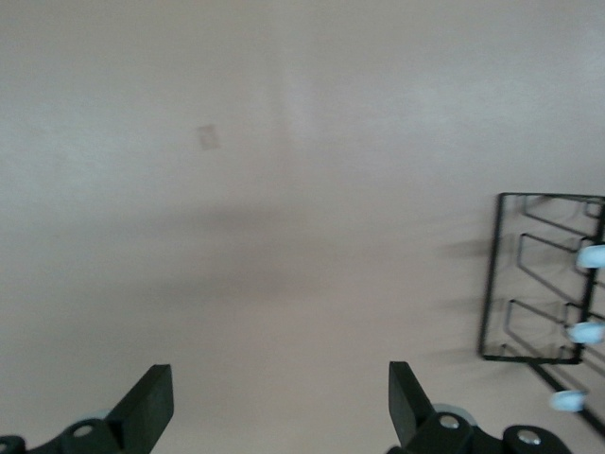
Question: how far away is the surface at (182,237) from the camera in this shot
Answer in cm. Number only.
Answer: 49.0

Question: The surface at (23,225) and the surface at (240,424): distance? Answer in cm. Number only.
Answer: 41.6

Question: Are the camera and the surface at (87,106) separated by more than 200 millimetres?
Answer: yes

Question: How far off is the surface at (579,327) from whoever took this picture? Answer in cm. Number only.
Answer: 32.9

